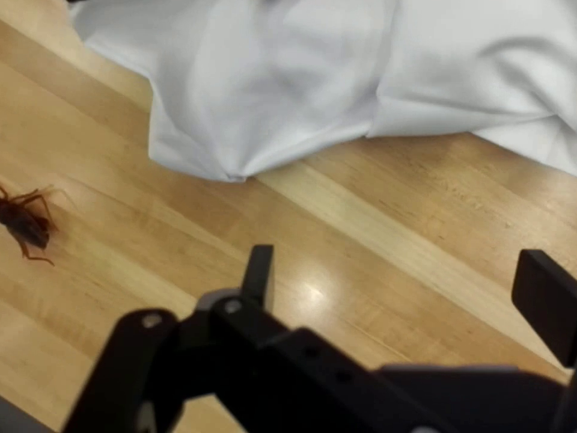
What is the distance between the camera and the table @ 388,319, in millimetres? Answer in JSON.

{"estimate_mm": 299}

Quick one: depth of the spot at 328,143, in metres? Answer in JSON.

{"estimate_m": 0.251}

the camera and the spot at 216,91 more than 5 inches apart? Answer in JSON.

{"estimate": true}

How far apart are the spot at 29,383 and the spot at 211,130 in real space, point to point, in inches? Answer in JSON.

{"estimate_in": 11.9}

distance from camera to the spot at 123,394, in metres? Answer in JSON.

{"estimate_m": 0.086}

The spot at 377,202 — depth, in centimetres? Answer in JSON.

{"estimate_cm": 27.9}

